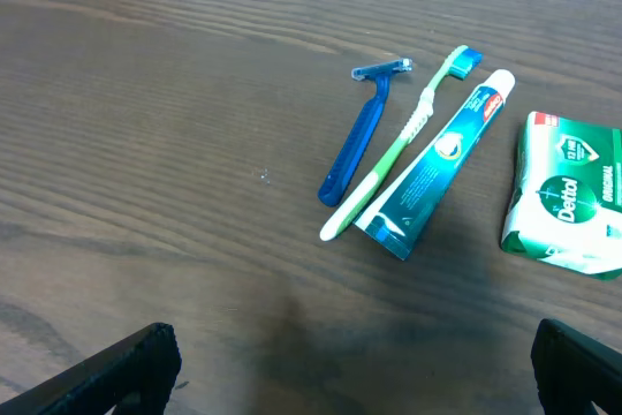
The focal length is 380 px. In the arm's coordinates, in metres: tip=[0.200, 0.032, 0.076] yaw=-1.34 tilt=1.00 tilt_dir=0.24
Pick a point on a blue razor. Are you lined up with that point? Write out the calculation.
Blue razor: at (378, 73)
Where the gripper would land if lowered straight down: (343, 383)
Offset right in the image ~ 0.022 m
Offset up in the image ~ 0.202 m
Image right, in the arm's axes = (cos(yaw), sin(yaw)) = (cos(-1.34), sin(-1.34)) = (0.229, -0.973)
Image up, in the arm's axes = (-sin(yaw), cos(yaw)) = (0.973, 0.229)
Move = offset right * image right + offset up * image up = 0.022 * (0.229, -0.973) + 0.202 * (0.973, 0.229) = (0.202, 0.025) m
New position = tip + move = (0.200, 0.032) + (0.202, 0.025) = (0.402, 0.057) m
Distance to move = sqrt(0.202**2 + 0.025**2) = 0.204 m
Lined up (within 0.02 m)? 0.204 >= 0.02, so no
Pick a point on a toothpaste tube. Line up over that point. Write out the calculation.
Toothpaste tube: at (393, 219)
Where the gripper would land if lowered straight down: (343, 383)
Offset right in the image ~ 0.025 m
Offset up in the image ~ 0.077 m
Image right, in the arm's axes = (cos(yaw), sin(yaw)) = (cos(-1.34), sin(-1.34)) = (0.229, -0.973)
Image up, in the arm's axes = (-sin(yaw), cos(yaw)) = (0.973, 0.229)
Move = offset right * image right + offset up * image up = 0.025 * (0.229, -0.973) + 0.077 * (0.973, 0.229) = (0.081, -0.007) m
New position = tip + move = (0.200, 0.032) + (0.081, -0.007) = (0.281, 0.025) m
Distance to move = sqrt(0.081**2 + (-0.007)**2) = 0.081 m
Lined up already (within 0.02 m)? 0.081 >= 0.02, so no
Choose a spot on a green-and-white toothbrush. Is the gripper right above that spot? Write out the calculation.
Green-and-white toothbrush: at (464, 58)
Where the gripper would land if lowered straight down: (343, 383)
Offset right in the image ~ 0.084 m
Offset up in the image ~ 0.211 m
Image right, in the arm's axes = (cos(yaw), sin(yaw)) = (cos(-1.34), sin(-1.34)) = (0.229, -0.973)
Image up, in the arm's axes = (-sin(yaw), cos(yaw)) = (0.973, 0.229)
Move = offset right * image right + offset up * image up = 0.084 * (0.229, -0.973) + 0.211 * (0.973, 0.229) = (0.225, -0.033) m
New position = tip + move = (0.200, 0.032) + (0.225, -0.033) = (0.425, -0.001) m
Distance to move = sqrt(0.225**2 + (-0.033)**2) = 0.227 m
Lined up (within 0.02 m)? 0.227 >= 0.02, so no
